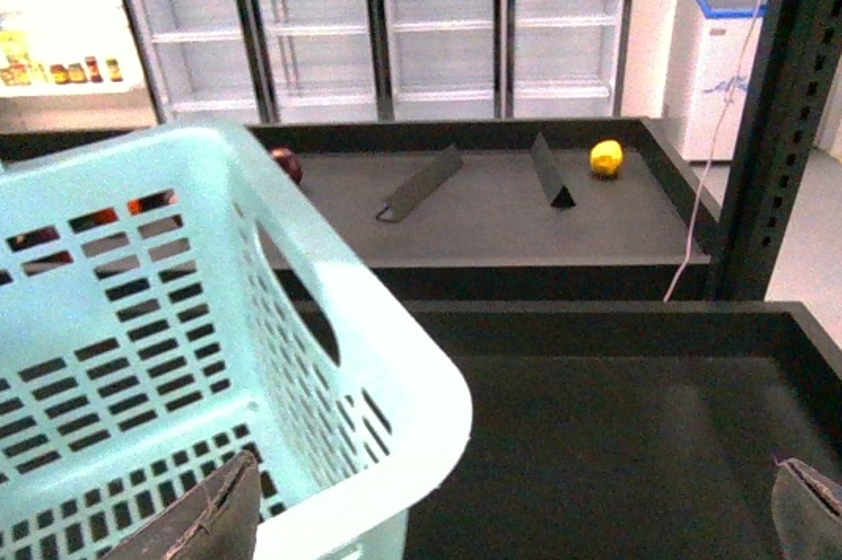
How far is it, along the gripper's heading, from the fingertips to the basket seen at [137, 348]?
Options: 26.0 cm | 17.2 cm | 11.3 cm
26.0 cm
Is the basket on the left or right of the gripper as seen in the photo?
Options: right | left
left
